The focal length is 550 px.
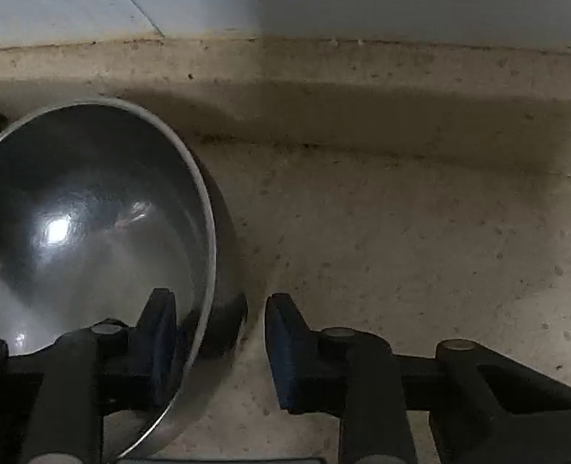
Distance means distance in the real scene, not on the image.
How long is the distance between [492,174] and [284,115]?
0.071 meters

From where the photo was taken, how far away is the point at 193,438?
17.6 cm

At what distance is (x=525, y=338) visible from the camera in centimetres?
15.2

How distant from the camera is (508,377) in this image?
85 millimetres

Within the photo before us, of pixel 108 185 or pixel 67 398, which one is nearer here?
pixel 67 398

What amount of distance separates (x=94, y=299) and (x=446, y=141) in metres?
0.120

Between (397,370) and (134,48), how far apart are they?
14.9 centimetres

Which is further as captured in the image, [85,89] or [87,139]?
[85,89]

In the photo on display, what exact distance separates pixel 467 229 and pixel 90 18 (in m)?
0.147

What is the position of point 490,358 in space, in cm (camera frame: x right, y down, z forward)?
(3.6, 2.2, 9.0)

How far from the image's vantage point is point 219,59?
17.0cm

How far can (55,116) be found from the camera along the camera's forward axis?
0.144m

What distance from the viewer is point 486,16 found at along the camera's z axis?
0.127 m

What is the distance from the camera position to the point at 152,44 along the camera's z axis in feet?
0.595

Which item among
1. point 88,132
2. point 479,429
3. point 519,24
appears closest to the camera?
point 479,429

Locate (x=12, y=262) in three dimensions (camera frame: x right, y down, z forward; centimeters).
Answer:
(-8.7, 1.1, 16.3)

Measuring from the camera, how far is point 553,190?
0.162 meters

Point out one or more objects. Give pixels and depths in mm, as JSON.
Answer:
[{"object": "steel bowl", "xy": [63, 225], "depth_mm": 167}]
